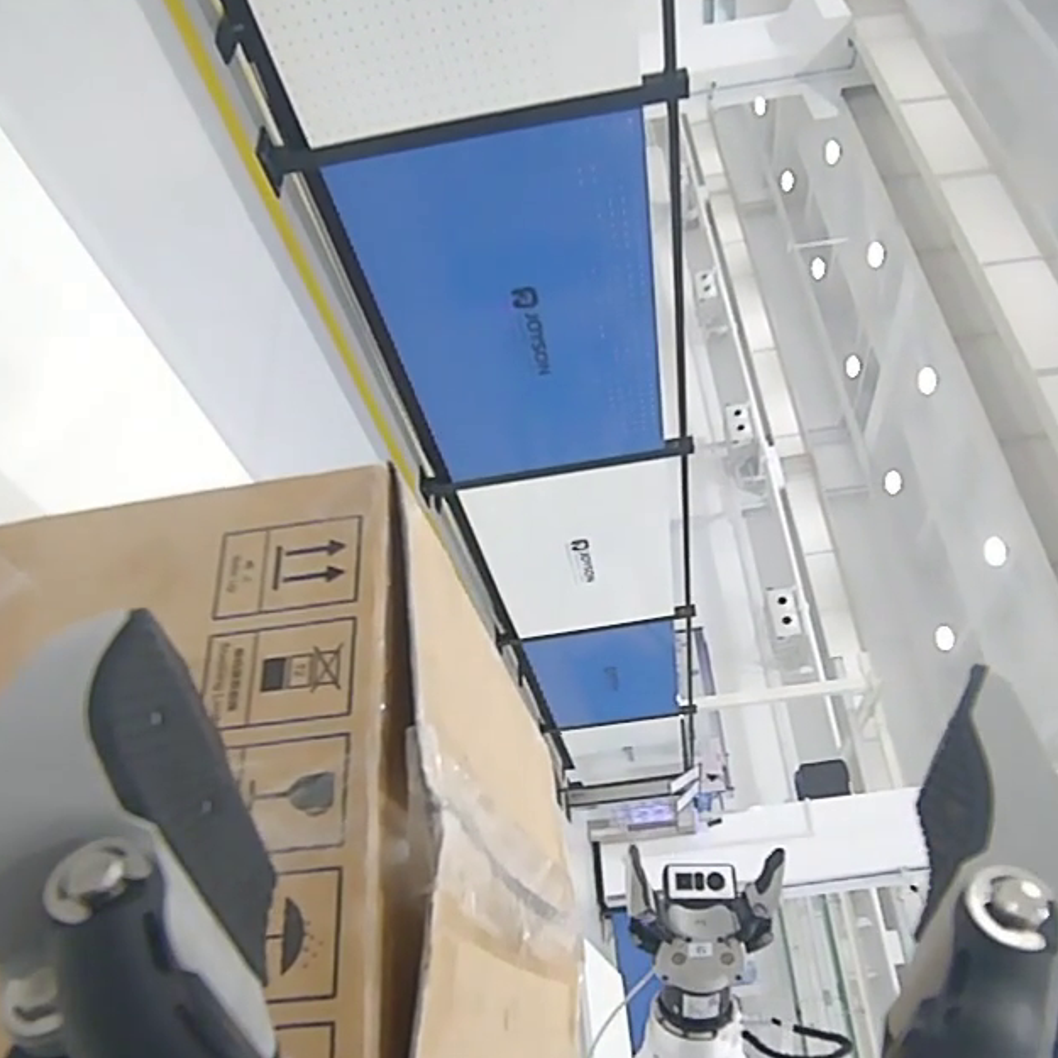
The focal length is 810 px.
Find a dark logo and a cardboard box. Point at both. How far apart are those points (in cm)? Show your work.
Dark logo: pixel (523, 297), depth ~ 273.1 cm
Cardboard box: pixel (366, 706), depth ~ 24.5 cm
Difference in the image plane ~ 117.5 cm
Depth difference = 273.1 - 24.5 = 248.6 cm
Total distance = sqrt(difference in the image plane**2 + depth difference**2) = sqrt(117.5**2 + 248.6**2) = 275.0 cm
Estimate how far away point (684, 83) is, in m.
2.17
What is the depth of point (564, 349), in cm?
292.9
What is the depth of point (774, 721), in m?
6.77
